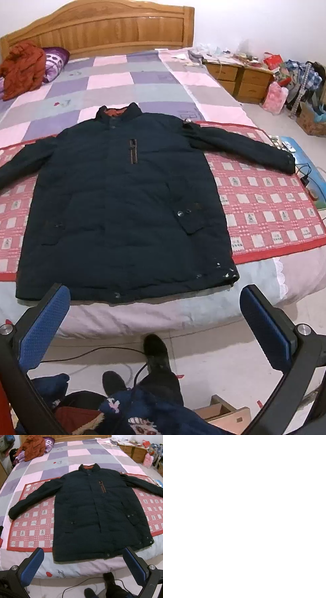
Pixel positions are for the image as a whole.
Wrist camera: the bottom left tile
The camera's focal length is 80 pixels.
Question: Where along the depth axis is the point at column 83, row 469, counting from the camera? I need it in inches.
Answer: The point at column 83, row 469 sits about 28.8 in away.

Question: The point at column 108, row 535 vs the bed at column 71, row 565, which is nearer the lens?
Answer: The bed at column 71, row 565 is in front.

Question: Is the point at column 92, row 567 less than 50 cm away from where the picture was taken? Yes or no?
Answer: Yes

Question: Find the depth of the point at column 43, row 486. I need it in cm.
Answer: 62.3 cm from the camera.

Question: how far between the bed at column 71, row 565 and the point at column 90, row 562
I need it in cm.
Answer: Approximately 10.2 cm.

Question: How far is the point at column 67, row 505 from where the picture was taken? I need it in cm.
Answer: Maybe 53.9 cm.

